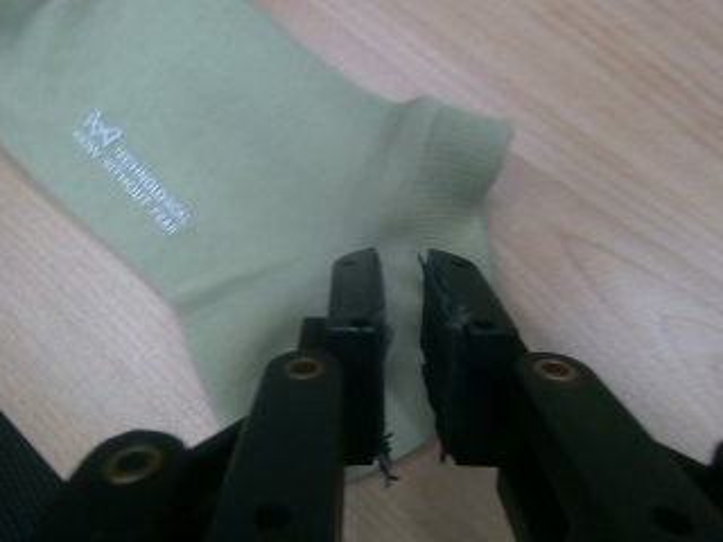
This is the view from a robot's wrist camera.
pixel 86,208 z-depth: 13 centimeters.
pixel 285,68 depth value: 14 centimeters.
d(pixel 396,138, pixel 86,208): 8 centimeters.
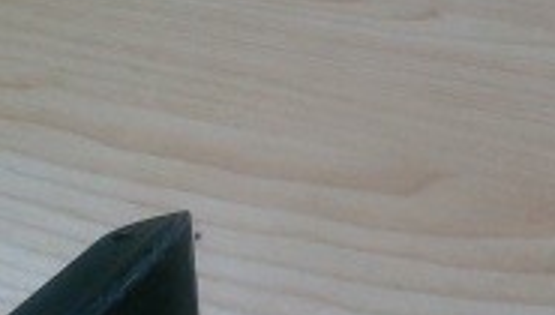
pixel 223,61 z-depth: 24 centimeters.
pixel 367,178 depth value: 20 centimeters.
d(pixel 223,61, pixel 547,58): 12 centimeters.
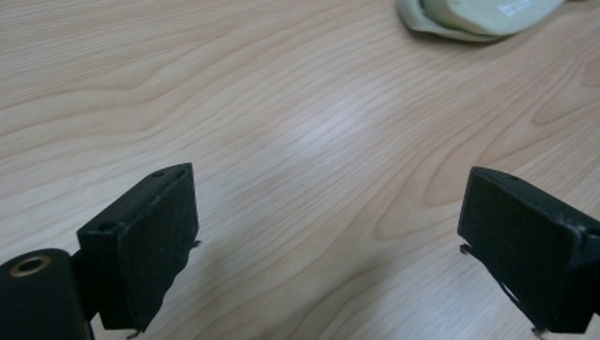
pixel 338,17 z-depth: 19 centimeters.
pixel 41,47 depth value: 15 centimeters.
d(pixel 433,179, pixel 398,271): 5 centimeters.
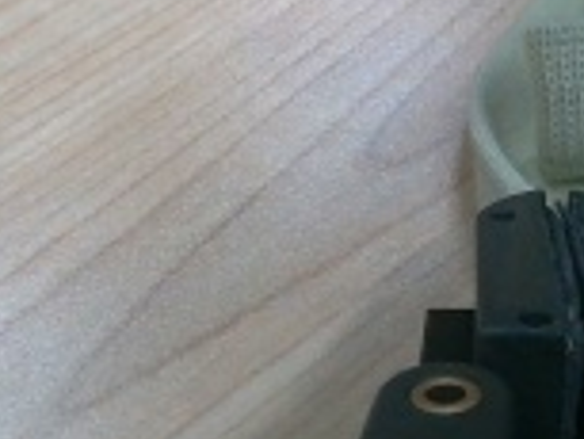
pixel 295,276 z-depth: 11 centimeters.
pixel 276,93 depth value: 13 centimeters.
d(pixel 139,131, pixel 257,379): 4 centimeters.
